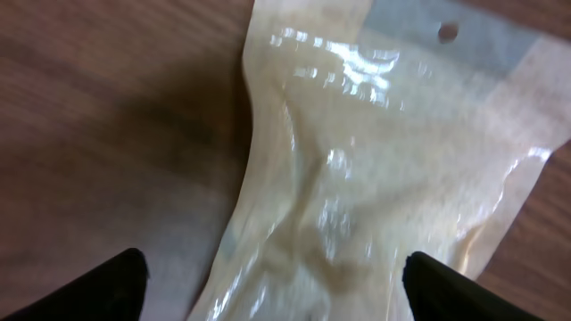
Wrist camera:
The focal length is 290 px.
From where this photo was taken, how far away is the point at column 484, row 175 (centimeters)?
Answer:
16.1cm
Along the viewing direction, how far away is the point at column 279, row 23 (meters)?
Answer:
0.135m
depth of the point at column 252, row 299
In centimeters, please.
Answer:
15.1cm
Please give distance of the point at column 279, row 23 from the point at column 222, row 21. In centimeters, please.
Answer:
2.6cm
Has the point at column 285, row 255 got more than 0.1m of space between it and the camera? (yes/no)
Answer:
Yes
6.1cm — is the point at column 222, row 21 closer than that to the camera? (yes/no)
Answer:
No
